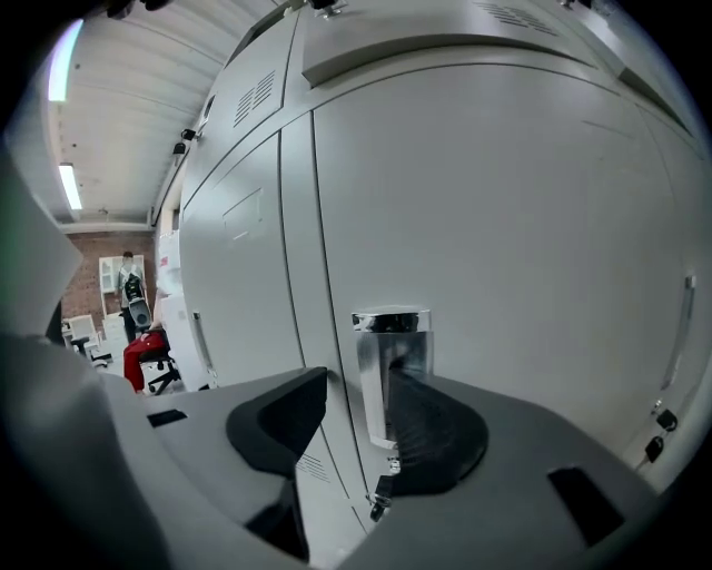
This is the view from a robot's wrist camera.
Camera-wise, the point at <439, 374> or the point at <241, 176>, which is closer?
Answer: The nearer one is the point at <439, 374>.
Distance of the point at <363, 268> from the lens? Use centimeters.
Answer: Roughly 8.6 cm from the viewpoint.
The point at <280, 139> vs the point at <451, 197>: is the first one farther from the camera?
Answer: yep
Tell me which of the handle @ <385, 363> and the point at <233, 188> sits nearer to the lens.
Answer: Should be the handle @ <385, 363>.
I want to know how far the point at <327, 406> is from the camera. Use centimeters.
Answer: Roughly 10.9 cm.
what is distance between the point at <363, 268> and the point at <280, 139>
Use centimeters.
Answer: My estimate is 12.3 cm.
